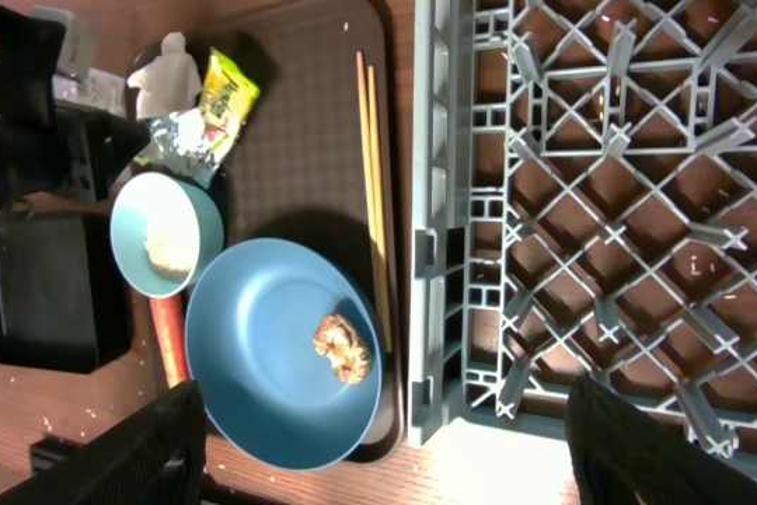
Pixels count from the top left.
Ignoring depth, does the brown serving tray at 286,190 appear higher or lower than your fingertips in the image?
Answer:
Higher
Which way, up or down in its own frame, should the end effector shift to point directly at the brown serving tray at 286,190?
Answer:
Down
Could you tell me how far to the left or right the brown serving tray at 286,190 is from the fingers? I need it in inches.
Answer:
Left by 3.8 in
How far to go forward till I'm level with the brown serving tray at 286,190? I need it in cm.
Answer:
33.5 cm
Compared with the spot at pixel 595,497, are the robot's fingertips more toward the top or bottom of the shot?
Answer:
Top
